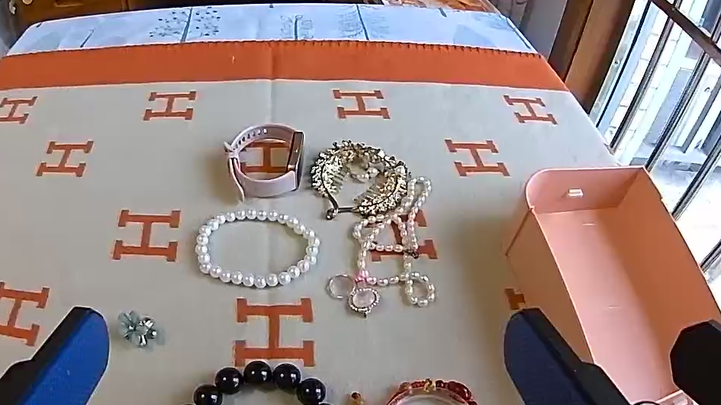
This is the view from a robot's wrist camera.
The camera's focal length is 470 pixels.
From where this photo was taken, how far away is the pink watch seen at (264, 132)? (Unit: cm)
Looks like 37.7 cm.
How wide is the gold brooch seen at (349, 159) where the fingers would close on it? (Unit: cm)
About 7.4 cm across.
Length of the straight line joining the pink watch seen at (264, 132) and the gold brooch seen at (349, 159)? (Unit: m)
My estimate is 0.072 m.
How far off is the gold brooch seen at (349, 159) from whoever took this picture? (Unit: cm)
Roughly 36.3 cm from the viewpoint.
